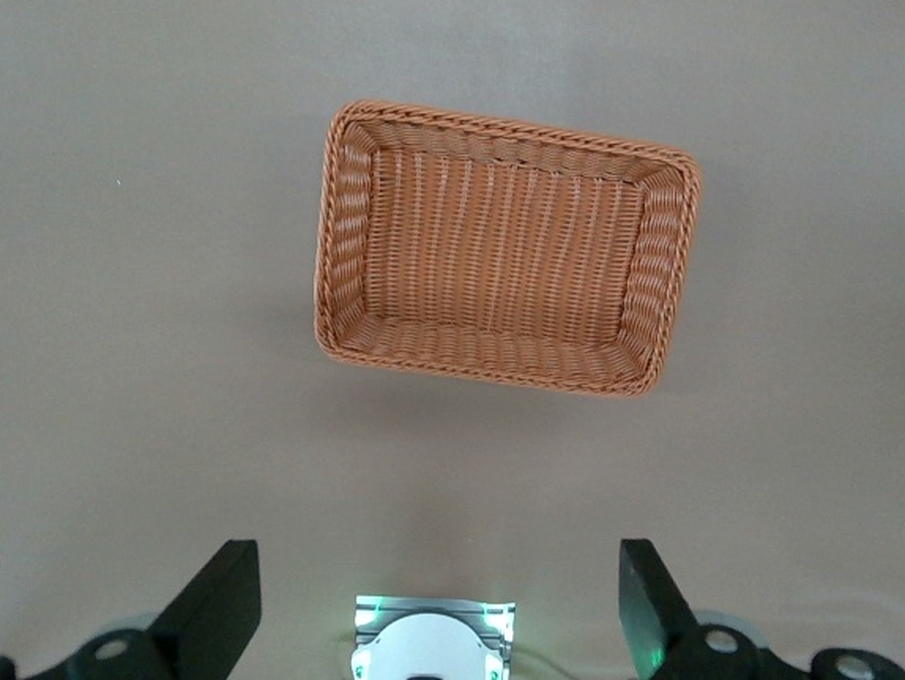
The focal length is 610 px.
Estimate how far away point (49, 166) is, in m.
0.591
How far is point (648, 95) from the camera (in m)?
0.593
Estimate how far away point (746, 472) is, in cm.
70.4
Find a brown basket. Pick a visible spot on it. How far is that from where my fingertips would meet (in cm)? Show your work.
Where the fingertips would meet: at (441, 553), depth ≈ 16.4 cm
Brown basket: at (497, 251), depth ≈ 62.3 cm
Forward = object depth − fingertip depth = 62.3 − 16.4 = 45.9 cm
Right of the fingertips ≈ 2.9 cm
Down from the fingertips ≈ -13.4 cm
Total distance = √(forward² + right² + down²) = √(45.9² + 2.9² + (-13.4)²) = 47.9 cm
